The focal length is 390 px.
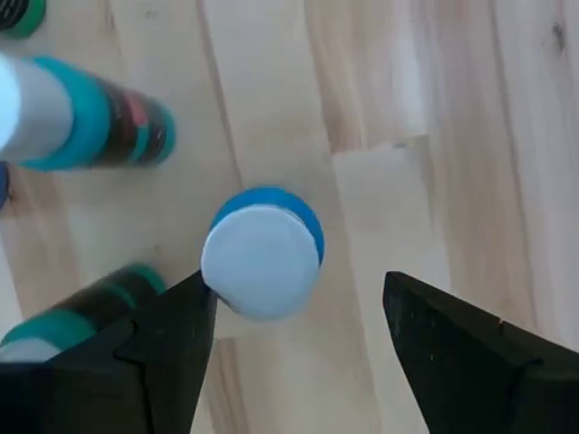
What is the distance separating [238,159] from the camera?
0.186 meters

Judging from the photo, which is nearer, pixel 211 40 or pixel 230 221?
pixel 230 221

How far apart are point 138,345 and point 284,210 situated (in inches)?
1.71

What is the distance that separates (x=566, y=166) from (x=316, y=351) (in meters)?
0.141

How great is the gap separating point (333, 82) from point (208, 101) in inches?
2.31

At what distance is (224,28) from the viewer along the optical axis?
0.178 m

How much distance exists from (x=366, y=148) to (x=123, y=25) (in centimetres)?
12.8

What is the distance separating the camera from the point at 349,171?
184mm

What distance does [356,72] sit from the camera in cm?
17.7

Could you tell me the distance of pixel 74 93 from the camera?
0.108m

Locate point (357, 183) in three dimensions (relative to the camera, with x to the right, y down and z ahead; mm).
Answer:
(31, -15, 184)

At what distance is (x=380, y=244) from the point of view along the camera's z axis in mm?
188

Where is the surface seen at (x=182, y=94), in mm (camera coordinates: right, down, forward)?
(-51, -58, 183)

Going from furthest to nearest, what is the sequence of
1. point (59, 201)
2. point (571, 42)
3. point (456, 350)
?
1. point (59, 201)
2. point (571, 42)
3. point (456, 350)

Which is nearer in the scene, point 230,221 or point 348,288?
point 230,221

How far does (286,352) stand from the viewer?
198 millimetres

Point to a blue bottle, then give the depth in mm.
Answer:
(264, 258), 91 mm

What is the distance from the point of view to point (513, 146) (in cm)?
17.8
